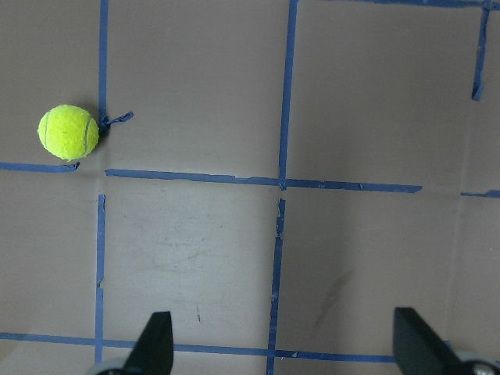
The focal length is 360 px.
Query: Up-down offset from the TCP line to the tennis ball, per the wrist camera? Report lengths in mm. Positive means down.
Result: -95
